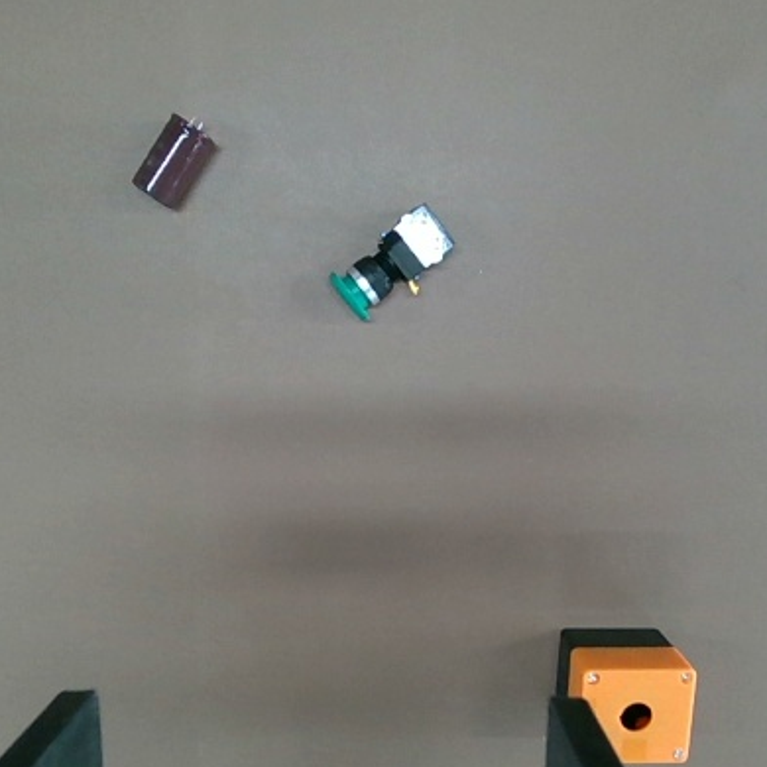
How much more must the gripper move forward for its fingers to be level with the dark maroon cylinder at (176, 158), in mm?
Approximately 335 millimetres

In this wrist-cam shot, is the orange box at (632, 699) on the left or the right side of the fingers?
Right

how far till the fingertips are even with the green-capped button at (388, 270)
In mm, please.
Approximately 345 millimetres

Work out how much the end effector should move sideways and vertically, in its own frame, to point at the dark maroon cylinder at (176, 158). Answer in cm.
Left 11.4 centimetres, then up 19.6 centimetres

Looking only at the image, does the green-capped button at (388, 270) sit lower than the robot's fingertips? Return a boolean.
False

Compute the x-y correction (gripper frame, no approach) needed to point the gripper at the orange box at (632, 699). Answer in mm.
Right 184 millimetres, then down 158 millimetres

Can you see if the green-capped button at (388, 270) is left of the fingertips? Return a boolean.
False

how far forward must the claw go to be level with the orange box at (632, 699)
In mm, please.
Approximately 331 millimetres

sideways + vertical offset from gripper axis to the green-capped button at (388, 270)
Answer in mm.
Right 19 millimetres, then up 127 millimetres

